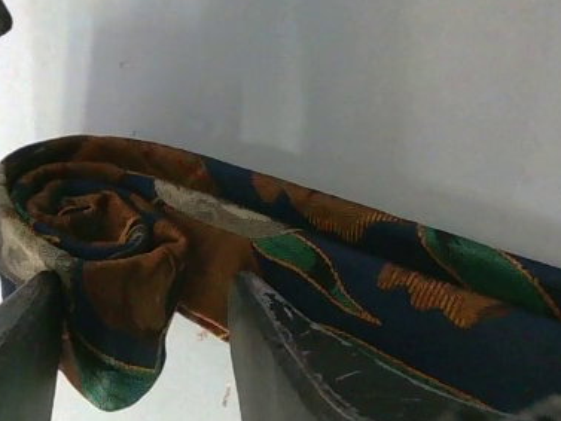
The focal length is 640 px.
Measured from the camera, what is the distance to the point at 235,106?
0.506ft

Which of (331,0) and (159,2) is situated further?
(159,2)

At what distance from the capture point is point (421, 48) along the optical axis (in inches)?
5.07

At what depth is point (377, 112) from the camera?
5.31 inches

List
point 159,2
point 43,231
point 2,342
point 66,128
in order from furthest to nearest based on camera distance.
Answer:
point 66,128
point 159,2
point 43,231
point 2,342

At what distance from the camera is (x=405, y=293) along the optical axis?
0.121 metres

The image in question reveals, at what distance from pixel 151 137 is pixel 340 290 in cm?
7.2

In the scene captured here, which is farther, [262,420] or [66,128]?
[66,128]

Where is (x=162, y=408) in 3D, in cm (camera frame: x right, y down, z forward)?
(-3.3, 5.6, 17.9)

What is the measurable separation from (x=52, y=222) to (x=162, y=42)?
57 mm

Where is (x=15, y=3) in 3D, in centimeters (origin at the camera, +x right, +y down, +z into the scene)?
(-8.8, -6.9, 20.1)

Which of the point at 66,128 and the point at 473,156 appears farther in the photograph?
the point at 66,128

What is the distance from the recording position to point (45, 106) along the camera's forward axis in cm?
19.7

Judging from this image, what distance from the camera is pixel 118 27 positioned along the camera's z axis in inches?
6.86

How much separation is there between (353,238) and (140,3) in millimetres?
87

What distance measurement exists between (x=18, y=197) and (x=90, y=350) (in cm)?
4.2

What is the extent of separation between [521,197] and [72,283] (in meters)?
0.086

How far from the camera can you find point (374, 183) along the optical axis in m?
0.136

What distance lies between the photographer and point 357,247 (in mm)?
132

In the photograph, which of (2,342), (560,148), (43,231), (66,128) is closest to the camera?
(2,342)

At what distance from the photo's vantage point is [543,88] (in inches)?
4.65

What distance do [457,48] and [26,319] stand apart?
9.2cm

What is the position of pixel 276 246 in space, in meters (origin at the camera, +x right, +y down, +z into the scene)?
(-0.002, 0.007, 0.137)
